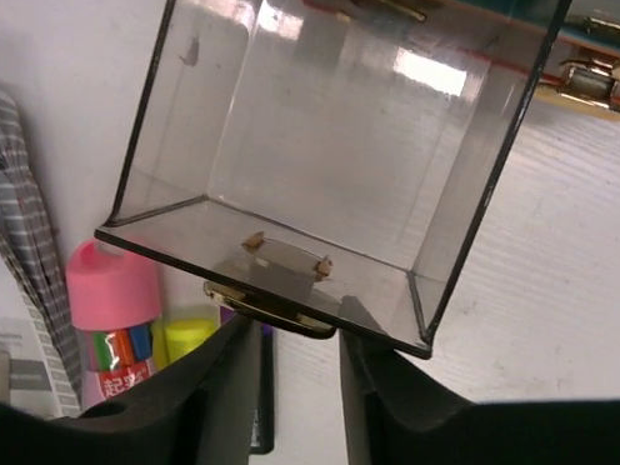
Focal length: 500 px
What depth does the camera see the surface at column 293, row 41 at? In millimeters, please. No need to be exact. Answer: 241 millimetres
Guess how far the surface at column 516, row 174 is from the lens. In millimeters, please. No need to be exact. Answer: 235 millimetres
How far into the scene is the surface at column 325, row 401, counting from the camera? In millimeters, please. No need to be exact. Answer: 269 millimetres
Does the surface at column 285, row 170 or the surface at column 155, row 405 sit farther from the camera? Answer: the surface at column 285, row 170
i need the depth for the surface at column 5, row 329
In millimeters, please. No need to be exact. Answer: 264 millimetres
